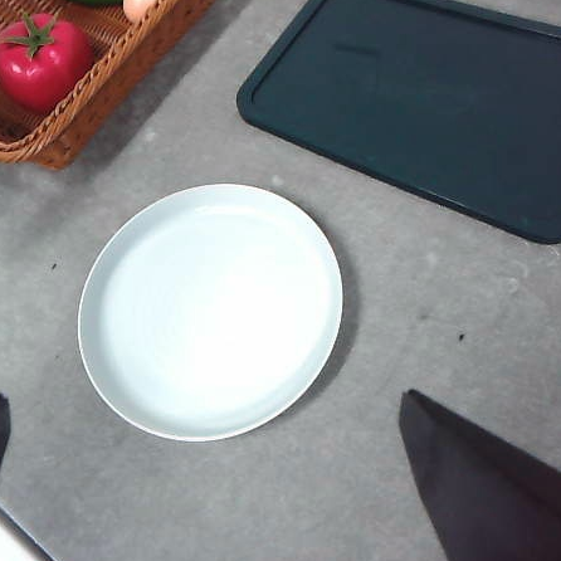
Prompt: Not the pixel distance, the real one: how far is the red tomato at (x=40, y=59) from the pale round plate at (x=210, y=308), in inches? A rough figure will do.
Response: 10 in

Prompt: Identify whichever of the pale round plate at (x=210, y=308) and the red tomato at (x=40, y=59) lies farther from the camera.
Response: The red tomato

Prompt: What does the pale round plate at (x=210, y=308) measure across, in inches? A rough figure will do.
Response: 7 in

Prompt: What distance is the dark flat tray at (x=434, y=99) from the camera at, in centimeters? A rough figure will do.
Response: 42 cm

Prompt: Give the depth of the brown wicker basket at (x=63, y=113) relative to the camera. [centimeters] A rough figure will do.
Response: 44 cm

